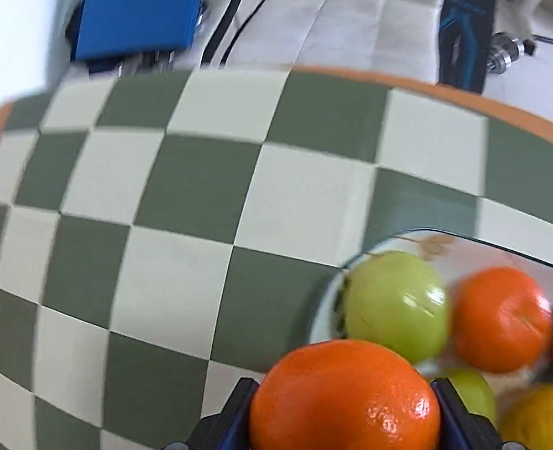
Where along the depth axis is pixel (244,361), counting from the camera, in centimetres? No need to be exact. Answer in JSON.
Answer: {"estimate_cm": 20}
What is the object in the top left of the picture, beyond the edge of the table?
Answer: It is a flat blue object that can't be clearly identified.
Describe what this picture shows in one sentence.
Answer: A gripper holds a bright orange fruit near a plate of green and orange fruit on a table with a green and white checkered surface.
Measured from the camera, is the orange seen at (344,431) farther than the checkered table seen at (185,206)? Answer in JSON.
Answer: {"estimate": false}
Which is at a greater distance from the camera, pixel (311,447) or pixel (121,290)? Answer in JSON.
Answer: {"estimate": "pixel (121,290)"}
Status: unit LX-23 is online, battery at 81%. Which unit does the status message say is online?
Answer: Unit LX-23
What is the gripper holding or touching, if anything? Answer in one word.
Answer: Orange
